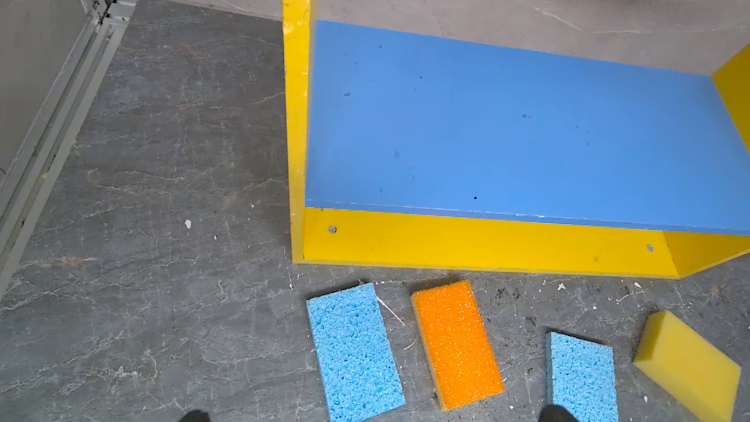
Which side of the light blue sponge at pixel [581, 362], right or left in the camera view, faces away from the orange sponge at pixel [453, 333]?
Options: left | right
right
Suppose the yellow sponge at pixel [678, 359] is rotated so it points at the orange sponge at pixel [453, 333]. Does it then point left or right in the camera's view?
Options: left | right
left
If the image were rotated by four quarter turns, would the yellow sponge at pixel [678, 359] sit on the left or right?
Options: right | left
right
